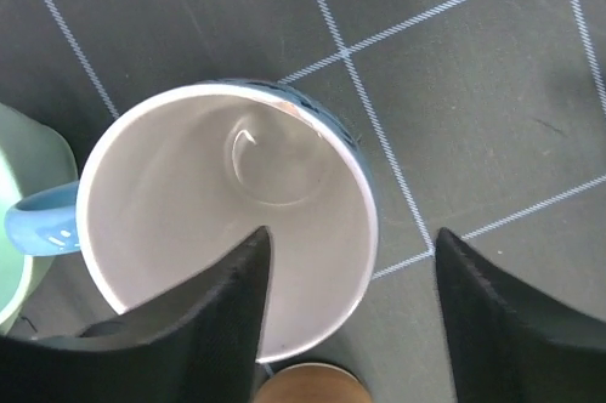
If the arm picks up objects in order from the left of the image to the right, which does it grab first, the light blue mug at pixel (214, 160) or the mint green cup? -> The mint green cup
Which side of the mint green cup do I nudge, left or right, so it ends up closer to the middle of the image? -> Left
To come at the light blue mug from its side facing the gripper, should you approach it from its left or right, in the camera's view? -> Right
